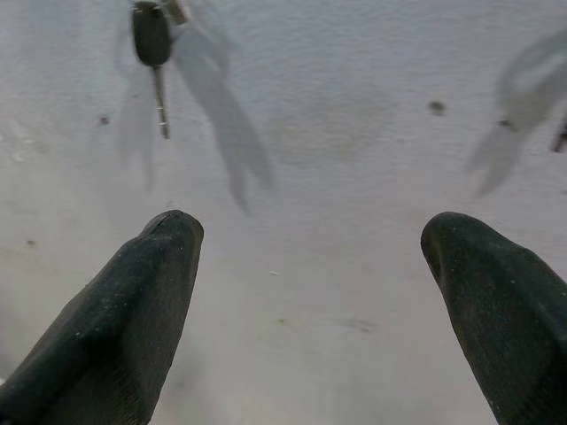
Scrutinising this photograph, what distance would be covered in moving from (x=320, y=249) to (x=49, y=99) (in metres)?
0.237

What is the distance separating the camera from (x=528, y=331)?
0.062 metres

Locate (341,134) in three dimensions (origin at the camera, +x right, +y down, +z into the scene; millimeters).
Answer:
(32, -42, 206)

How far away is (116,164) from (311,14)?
192 millimetres

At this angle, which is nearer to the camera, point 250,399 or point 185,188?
point 185,188

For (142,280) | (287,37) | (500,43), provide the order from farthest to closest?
(287,37), (500,43), (142,280)

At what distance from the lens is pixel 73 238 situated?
371mm

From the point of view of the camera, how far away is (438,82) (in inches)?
6.87

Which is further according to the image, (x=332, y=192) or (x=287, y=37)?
(x=332, y=192)

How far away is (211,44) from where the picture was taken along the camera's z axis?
0.204m

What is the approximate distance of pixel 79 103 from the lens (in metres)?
0.264

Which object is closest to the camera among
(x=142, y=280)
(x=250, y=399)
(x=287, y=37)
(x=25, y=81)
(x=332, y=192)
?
(x=142, y=280)

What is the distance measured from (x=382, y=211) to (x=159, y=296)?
175 mm

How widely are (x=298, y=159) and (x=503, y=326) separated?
6.64 inches

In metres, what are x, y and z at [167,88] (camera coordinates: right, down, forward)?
(-0.076, -0.075, 0.229)

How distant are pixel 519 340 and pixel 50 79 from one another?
316mm

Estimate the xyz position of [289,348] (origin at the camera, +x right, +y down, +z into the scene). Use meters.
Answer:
(0.003, 0.132, 0.331)

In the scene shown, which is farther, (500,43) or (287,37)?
(287,37)

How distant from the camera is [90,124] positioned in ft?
0.889

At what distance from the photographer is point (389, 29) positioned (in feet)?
0.557

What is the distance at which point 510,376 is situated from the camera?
6.7cm

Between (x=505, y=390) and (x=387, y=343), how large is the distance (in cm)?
22.5

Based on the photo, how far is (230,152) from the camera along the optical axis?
24.0 cm
